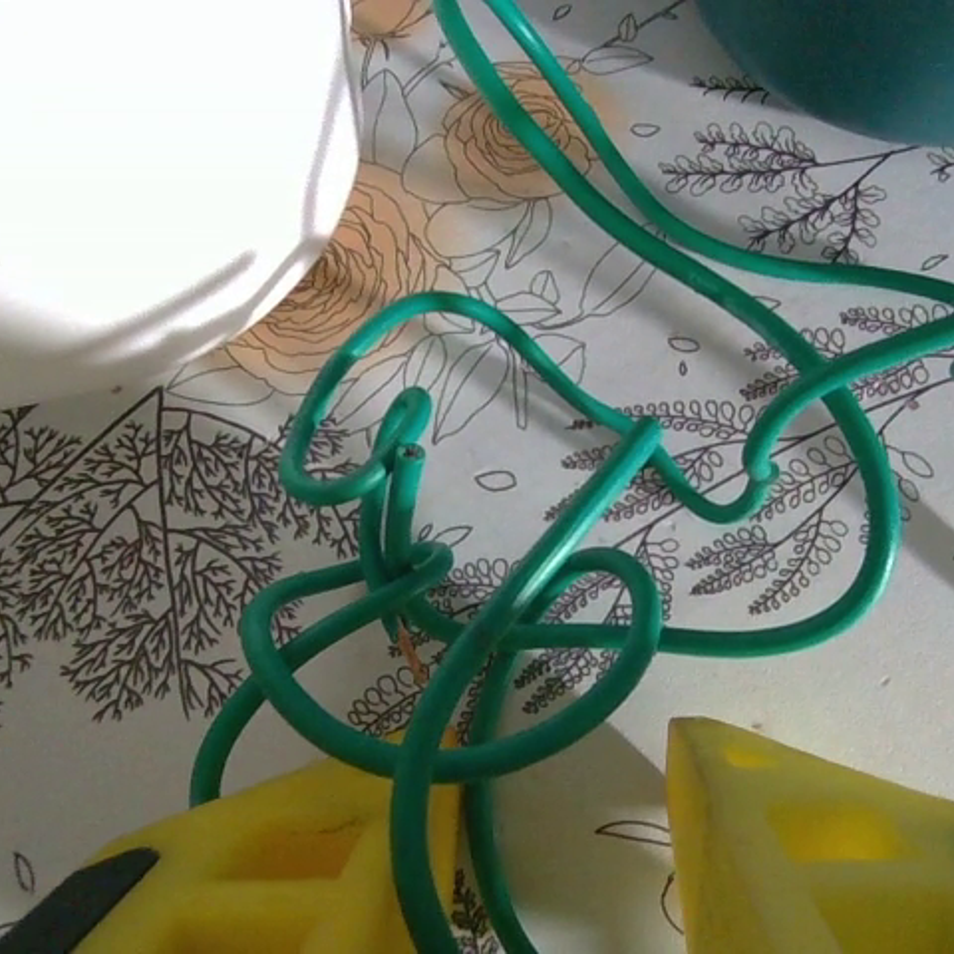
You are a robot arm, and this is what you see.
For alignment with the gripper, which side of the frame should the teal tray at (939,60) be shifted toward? left
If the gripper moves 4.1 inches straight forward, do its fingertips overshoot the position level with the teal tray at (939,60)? Yes.
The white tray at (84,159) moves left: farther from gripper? Yes.
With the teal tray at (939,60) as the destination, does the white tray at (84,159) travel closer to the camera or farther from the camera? farther
